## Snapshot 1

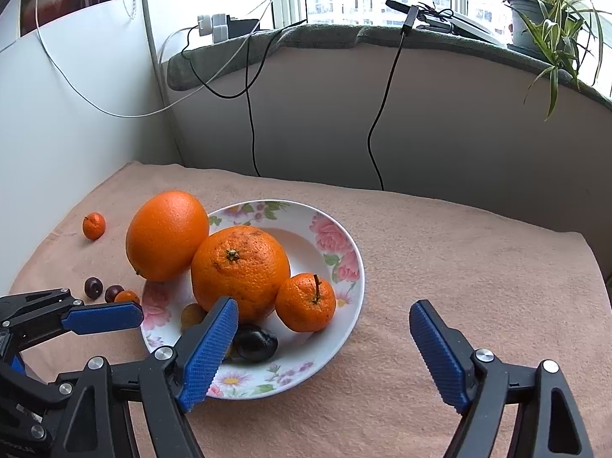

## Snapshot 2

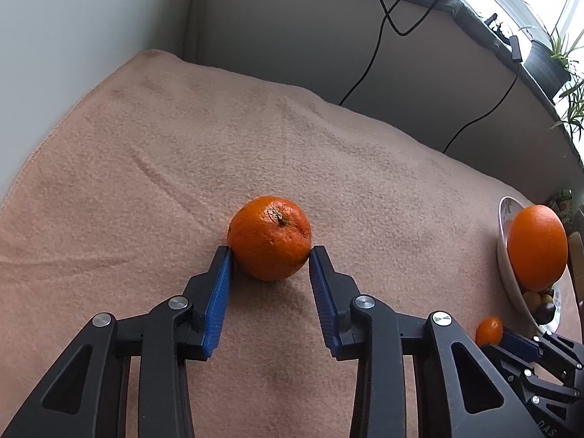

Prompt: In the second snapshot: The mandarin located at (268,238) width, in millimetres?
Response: The mandarin located at (268,238): about 39 mm.

